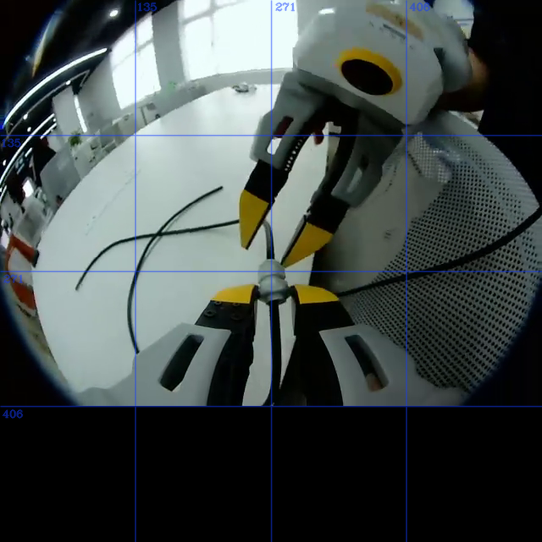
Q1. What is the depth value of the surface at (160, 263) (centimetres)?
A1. 24.3 cm

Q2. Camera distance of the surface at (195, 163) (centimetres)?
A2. 44.9 cm

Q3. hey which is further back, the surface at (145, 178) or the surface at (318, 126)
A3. the surface at (145, 178)

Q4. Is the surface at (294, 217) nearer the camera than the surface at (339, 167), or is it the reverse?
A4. the surface at (339, 167)

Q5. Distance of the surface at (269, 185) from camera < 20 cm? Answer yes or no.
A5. yes

